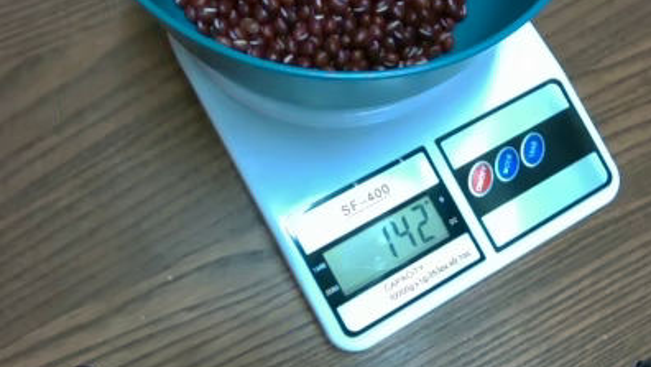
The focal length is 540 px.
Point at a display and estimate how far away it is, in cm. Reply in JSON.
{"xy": [410, 231], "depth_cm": 22.5}
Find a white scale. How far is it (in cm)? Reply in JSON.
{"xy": [418, 190], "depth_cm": 22.8}
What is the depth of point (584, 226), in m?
0.254
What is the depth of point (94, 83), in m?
0.244
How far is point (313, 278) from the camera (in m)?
0.216
